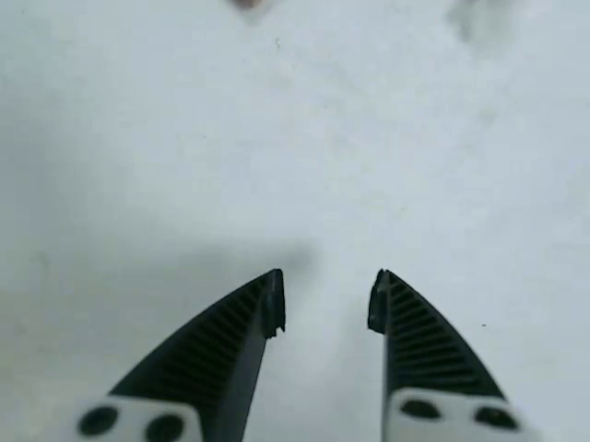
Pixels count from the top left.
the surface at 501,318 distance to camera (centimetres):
15.8
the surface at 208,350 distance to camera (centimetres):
9.3
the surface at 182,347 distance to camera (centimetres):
9.3
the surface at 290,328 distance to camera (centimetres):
15.7
